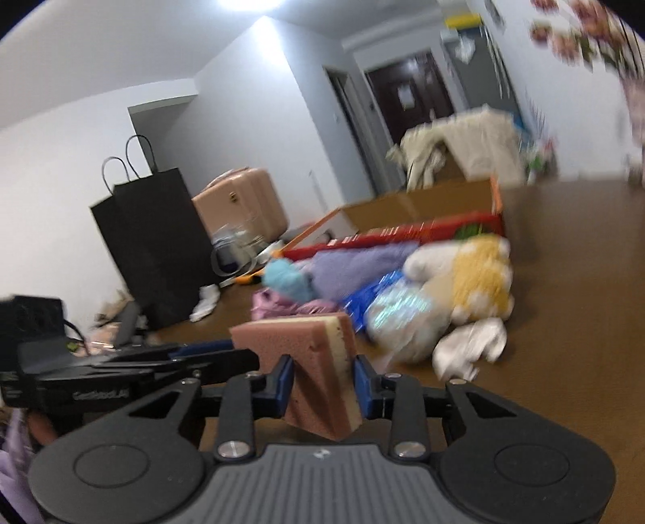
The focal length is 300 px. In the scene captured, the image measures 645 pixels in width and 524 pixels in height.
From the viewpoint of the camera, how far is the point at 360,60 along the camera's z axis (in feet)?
12.41

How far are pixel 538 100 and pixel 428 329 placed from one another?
216.9 centimetres

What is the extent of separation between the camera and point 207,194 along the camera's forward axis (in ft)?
2.66

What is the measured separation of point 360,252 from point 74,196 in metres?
2.91

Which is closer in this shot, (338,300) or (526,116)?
(338,300)

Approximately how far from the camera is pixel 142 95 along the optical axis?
2.39m

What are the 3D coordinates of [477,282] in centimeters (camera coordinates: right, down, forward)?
(13.2, -0.8, 23.6)

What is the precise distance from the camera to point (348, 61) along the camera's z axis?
358.8cm

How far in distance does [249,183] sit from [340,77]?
3839 millimetres

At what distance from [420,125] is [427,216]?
448.9 centimetres

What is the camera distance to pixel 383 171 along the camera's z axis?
4.10m

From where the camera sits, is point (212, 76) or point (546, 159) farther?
point (212, 76)

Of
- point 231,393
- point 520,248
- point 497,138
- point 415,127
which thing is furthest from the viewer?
point 415,127

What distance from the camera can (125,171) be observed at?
2.33 meters

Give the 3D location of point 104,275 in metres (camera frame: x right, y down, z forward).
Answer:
(-2.013, -0.142, 2.203)

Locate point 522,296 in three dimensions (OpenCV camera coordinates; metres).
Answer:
(0.205, 0.005, 0.262)

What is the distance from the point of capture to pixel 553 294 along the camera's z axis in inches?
9.47

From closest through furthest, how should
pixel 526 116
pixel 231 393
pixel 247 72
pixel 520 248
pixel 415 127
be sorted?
pixel 231 393, pixel 520 248, pixel 526 116, pixel 247 72, pixel 415 127

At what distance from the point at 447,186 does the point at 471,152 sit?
0.71m

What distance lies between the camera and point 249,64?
99.54 inches

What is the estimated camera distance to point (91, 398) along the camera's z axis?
0.11 metres

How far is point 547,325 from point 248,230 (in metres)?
0.75
